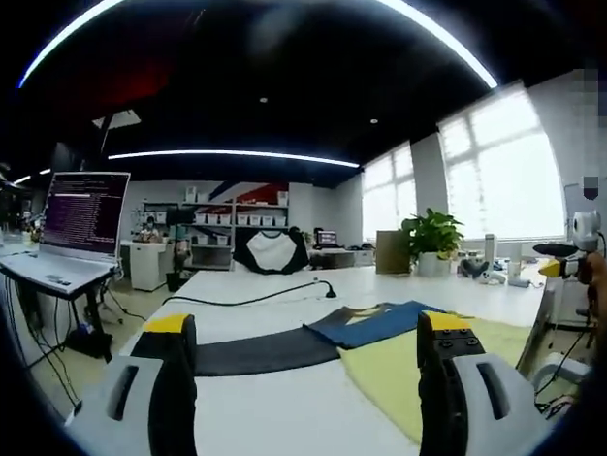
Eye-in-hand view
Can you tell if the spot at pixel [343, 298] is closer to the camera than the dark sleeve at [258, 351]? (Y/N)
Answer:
N
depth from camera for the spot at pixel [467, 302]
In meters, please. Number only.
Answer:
0.45
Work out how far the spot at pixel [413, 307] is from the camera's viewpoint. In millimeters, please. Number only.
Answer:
486
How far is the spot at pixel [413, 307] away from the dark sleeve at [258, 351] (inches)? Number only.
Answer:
17
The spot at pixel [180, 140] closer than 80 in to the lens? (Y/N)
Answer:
N
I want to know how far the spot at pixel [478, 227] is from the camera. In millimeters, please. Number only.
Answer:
1836
